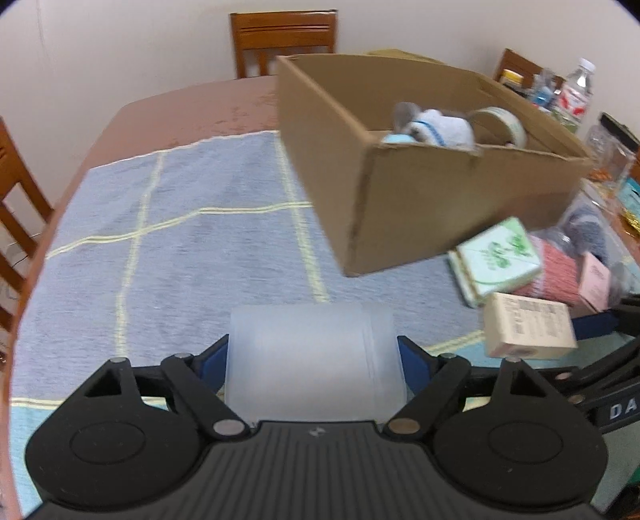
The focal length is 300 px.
How far away does pixel column 241, row 167 sit from the point where this was shot? Round it. Use a full sentence. Answer: From the lens, pixel column 241, row 167 is about 29cm away.
Work out how far pixel column 529, row 303 is from pixel column 438, row 273. Round it. Use a full sentence. Answer: The distance of pixel column 529, row 303 from pixel column 438, row 273 is about 8cm.
I want the one farther from the camera, pixel column 300, row 345 or the table mat @ column 180, row 248. Use a full sentence. Answer: Of pixel column 300, row 345 and the table mat @ column 180, row 248, the camera is farther from the table mat @ column 180, row 248.
Determine the distance from the frosted plastic box @ column 314, row 360 to the table mat @ column 180, row 248. Round it. Use a full sentence. Answer: The distance from the frosted plastic box @ column 314, row 360 to the table mat @ column 180, row 248 is 15cm.
Okay, pixel column 438, row 273 versus the frosted plastic box @ column 314, row 360: which one's closer to the camera? Use a full sentence. Answer: In this photo, of pixel column 438, row 273 and the frosted plastic box @ column 314, row 360, the one closer to the camera is the frosted plastic box @ column 314, row 360.
Work out how far pixel column 345, row 282 is from the camera's viewpoint. Round it. Use a full sentence. Answer: Relative to the camera, pixel column 345, row 282 sits at a depth of 21cm.
What distance is pixel column 529, row 303 from the camera at? Round it. Use a full sentence. Answer: Along the camera's viewing axis, pixel column 529, row 303 is 17cm out.
